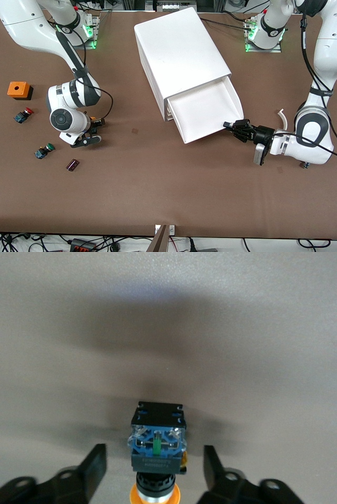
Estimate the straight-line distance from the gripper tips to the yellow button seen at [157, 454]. 3.8 cm.
